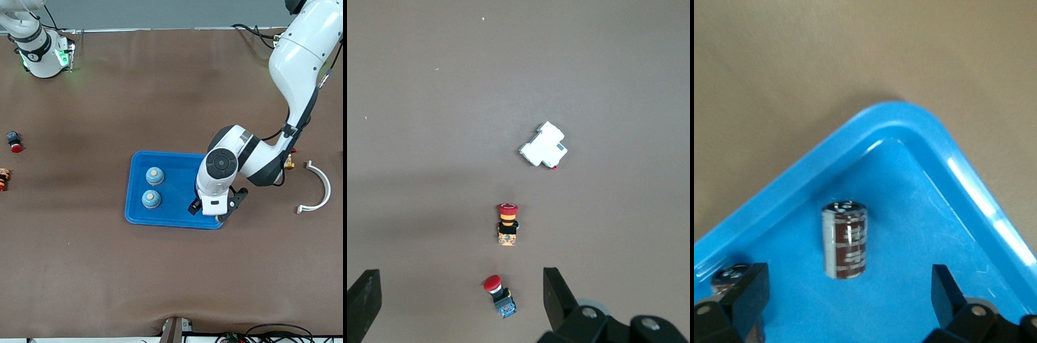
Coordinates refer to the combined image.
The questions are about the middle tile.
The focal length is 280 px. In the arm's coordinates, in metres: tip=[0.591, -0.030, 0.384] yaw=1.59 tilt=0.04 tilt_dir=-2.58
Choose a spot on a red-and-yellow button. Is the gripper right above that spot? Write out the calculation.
Red-and-yellow button: pixel (507, 225)
Spot straight below the gripper: (476, 186)
Error right in the picture ≈ 0.060 m
Error up in the picture ≈ -0.074 m
Picture right, in the arm's axes = (cos(yaw), sin(yaw)) = (cos(1.59), sin(1.59)) = (-0.019, 1.000)
Picture up, in the arm's axes = (-sin(yaw), cos(yaw)) = (-1.000, -0.019)
Move = error right · picture right + error up · picture up = 0.060 · (-0.019, 1.000) + (-0.074) · (-1.000, -0.019) = (0.073, 0.061) m
New position = tip + move = (0.591, -0.030) + (0.073, 0.061) = (0.664, 0.031) m
Distance to move = √(0.073² + 0.061²) = 0.095 m
Lined up (within 0.02 m)? 0.095 ≥ 0.02, so no
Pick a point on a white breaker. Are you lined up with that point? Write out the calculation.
White breaker: pixel (543, 145)
Spot straight below the gripper: (476, 186)
Error right in the picture ≈ 0.126 m
Error up in the picture ≈ 0.080 m
Picture right, in the arm's axes = (cos(yaw), sin(yaw)) = (cos(1.59), sin(1.59)) = (-0.019, 1.000)
Picture up, in the arm's axes = (-sin(yaw), cos(yaw)) = (-1.000, -0.019)
Move = error right · picture right + error up · picture up = 0.126 · (-0.019, 1.000) + 0.080 · (-1.000, -0.019) = (-0.082, 0.124) m
New position = tip + move = (0.591, -0.030) + (-0.082, 0.124) = (0.509, 0.094) m
Distance to move = √((-0.082)² + 0.124²) = 0.149 m
Lined up (within 0.02 m)? 0.149 ≥ 0.02, so no
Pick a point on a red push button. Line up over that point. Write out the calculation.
Red push button: pixel (500, 295)
Spot straight below the gripper: (476, 186)
Error right in the picture ≈ 0.046 m
Error up in the picture ≈ -0.219 m
Picture right, in the arm's axes = (cos(yaw), sin(yaw)) = (cos(1.59), sin(1.59)) = (-0.019, 1.000)
Picture up, in the arm's axes = (-sin(yaw), cos(yaw)) = (-1.000, -0.019)
Move = error right · picture right + error up · picture up = 0.046 · (-0.019, 1.000) + (-0.219) · (-1.000, -0.019) = (0.218, 0.050) m
New position = tip + move = (0.591, -0.030) + (0.218, 0.050) = (0.809, 0.020) m
Distance to move = √(0.218² + 0.050²) = 0.224 m
Lined up to begin with (within 0.02 m)? 0.224 ≥ 0.02, so no
